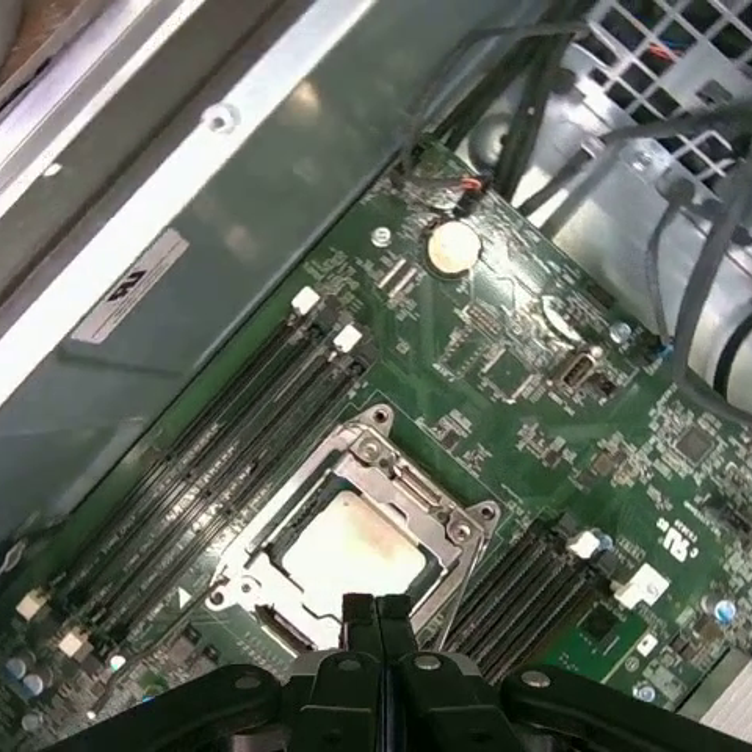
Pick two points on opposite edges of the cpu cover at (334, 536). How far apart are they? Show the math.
True size ≈ 7.6 cm
Edge pixels: (280, 489), (429, 621)
Size in pixels = √((429 − 280)² + (621 − 489)²) = 199 px
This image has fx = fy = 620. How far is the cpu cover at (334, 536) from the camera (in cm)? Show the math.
Depth = focal length × true size ÷ size in pixels = 620 × 7.6 ÷ 199 = 23.7 cm
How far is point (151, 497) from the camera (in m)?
0.237
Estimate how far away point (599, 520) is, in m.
0.242
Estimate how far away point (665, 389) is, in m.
0.244
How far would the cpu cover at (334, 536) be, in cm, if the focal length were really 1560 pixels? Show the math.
Depth = focal length × true size ÷ size in pixels = 1560 × 7.6 ÷ 199 = 59.6 cm
